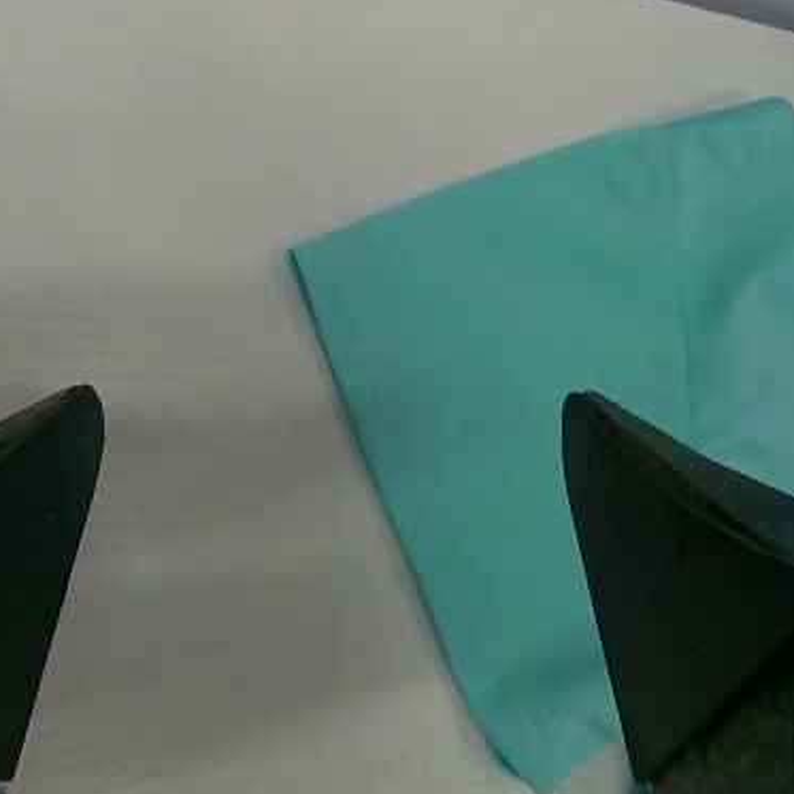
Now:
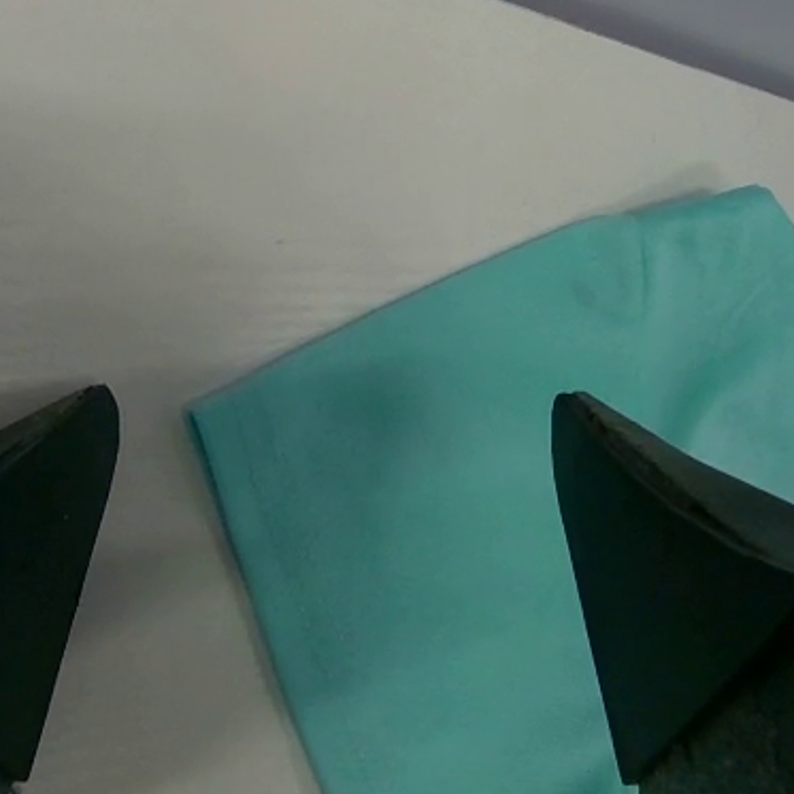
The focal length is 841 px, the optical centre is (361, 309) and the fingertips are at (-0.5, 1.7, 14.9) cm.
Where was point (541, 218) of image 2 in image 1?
[574, 129]
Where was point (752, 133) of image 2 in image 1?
[769, 59]
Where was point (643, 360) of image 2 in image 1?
[680, 243]
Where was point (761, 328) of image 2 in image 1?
[792, 216]
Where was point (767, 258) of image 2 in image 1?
[791, 156]
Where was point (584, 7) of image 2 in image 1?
out of view
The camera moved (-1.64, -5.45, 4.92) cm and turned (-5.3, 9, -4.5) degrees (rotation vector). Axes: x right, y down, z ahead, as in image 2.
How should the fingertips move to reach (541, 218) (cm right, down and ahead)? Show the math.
Match in image 1: (574, 129)
Lens distortion: small
Without the rotation = (574, 129) rotated by (5.3, -9, 4.5) degrees = (457, 64)
Disparity in y = 64 − 218 = -154 px
Pixels from centre = 64 − 309 = -245 px
Depth = (focal length × move down − pixels from centre × move ahead) / disparity = (841 × (-5.45) − (-245) × 4.92) / (-154) = (-4583.45 − (-1205.4)) / (-154) = -3378.05 / (-154) = 21.9 cm
Right of the camera = (x − centre x) × depth / focal length = (541 − 361) × 21.9 / 841 = 4.7 cm
Down from the camera = (y − centre y) × depth / focal length = (218 − 309) × 21.9 / 841 = -2.4 cm
From the fingertips = (right, down, depth) − fingertips = (4.7, -2.4, 21.9) − (-0.5, 1.7, 14.9) = (5.2, -4.1, 7.0) cm
Between the fingers? no
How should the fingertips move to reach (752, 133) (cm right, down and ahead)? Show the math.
Match in image 1: (769, 59)
Lens distortion: small
Without the rotation = (769, 59) rotated by (5.3, -9, 4.5) degrees = (646, 18)
Disparity in y = 18 − 133 = -115 px
Pixels from centre = 18 − 309 = -291 px
Depth = (focal length × move down − pixels from centre × move ahead) / disparity = (841 × (-5.45) − (-291) × 4.92) / (-115) = (-4583.45 − (-1431.72)) / (-115) = -3151.73 / (-115) = 27.4 cm
Right of the camera ≈ 12.9 cm
Down from the camera ≈ -5.8 cm
From the fingertips = (right, down, depth) − fingertips = (12.9, -5.8, 27.4) − (-0.5, 1.7, 14.9) = (13.4, -7.5, 12.5) cm
Between the fingers? no
